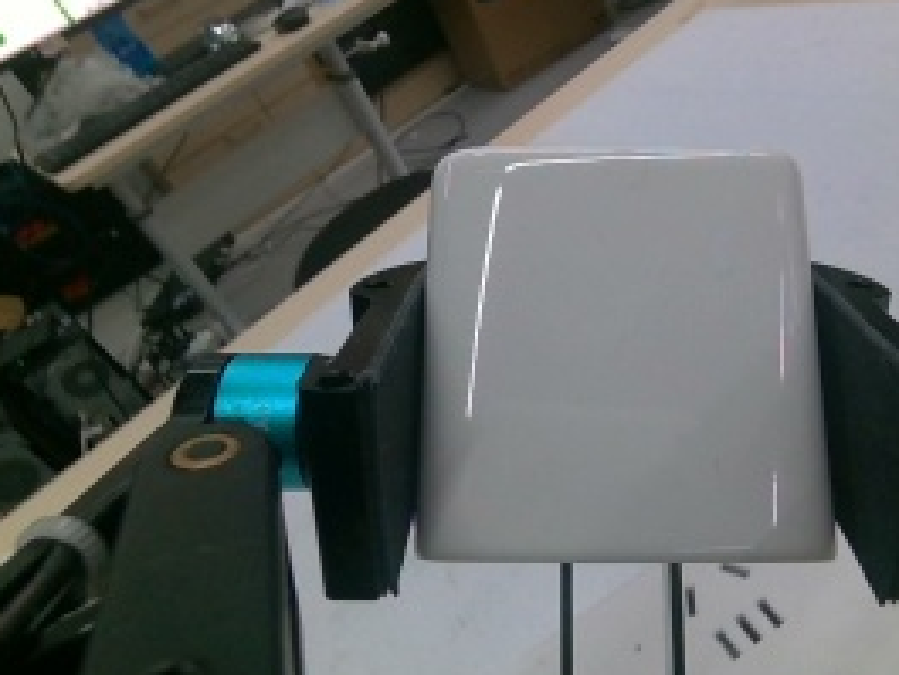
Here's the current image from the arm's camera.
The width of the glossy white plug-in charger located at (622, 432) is 4.8 cm.
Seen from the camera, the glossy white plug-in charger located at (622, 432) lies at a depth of 8.7 cm.
